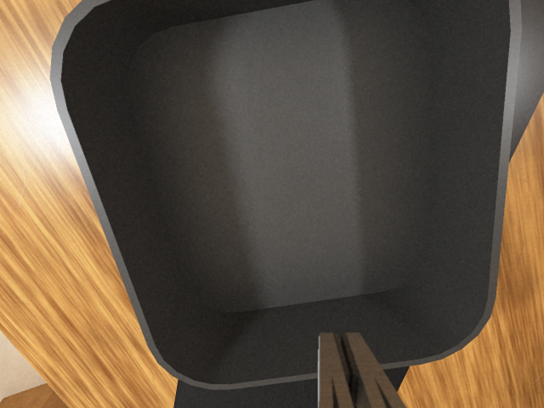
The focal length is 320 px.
I want to know how far pixel <129, 373> is from the camera.
=> about 13.1 inches
Find how much deeper pixel <407, 283> is than pixel <93, 122> in this image.
=> about 4.2 inches
I want the one farther from the camera, the bin at <294, 172> or pixel <4, 349>.
=> pixel <4, 349>
